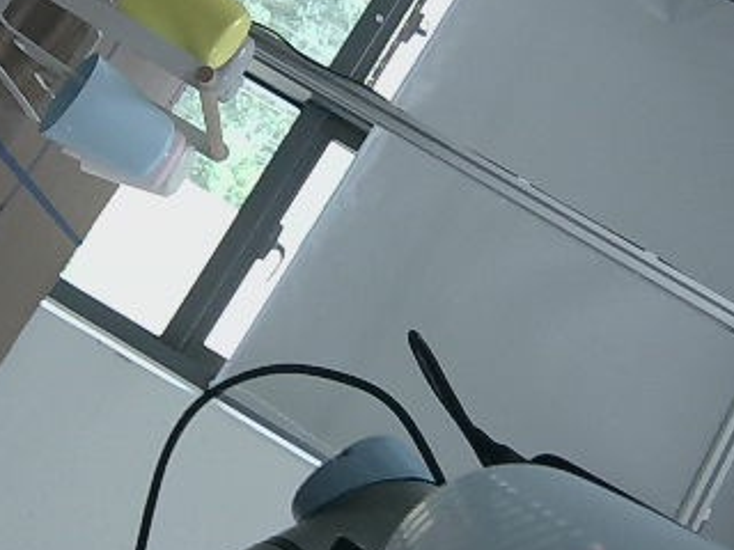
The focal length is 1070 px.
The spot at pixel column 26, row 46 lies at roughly 32.4 in from the camera.
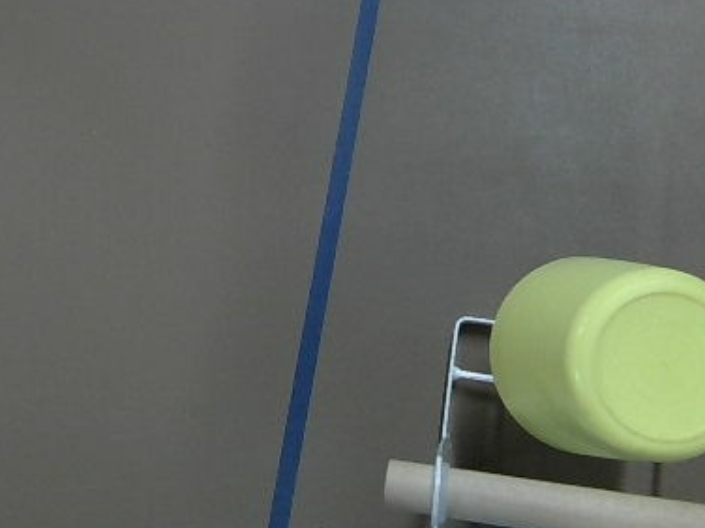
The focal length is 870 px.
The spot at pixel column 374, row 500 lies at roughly 16.5 in from the camera.
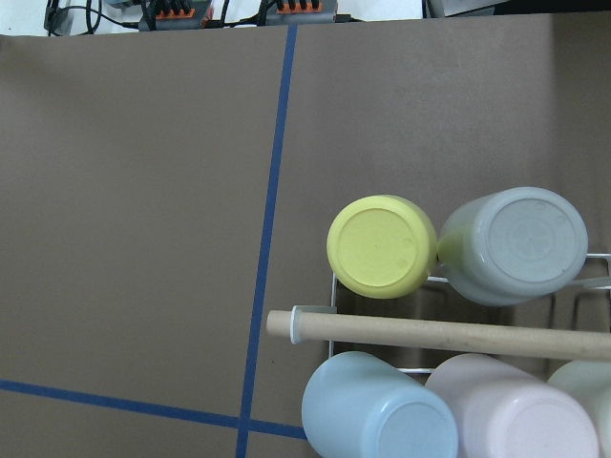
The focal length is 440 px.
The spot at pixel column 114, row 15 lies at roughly 24.9 in from the camera.
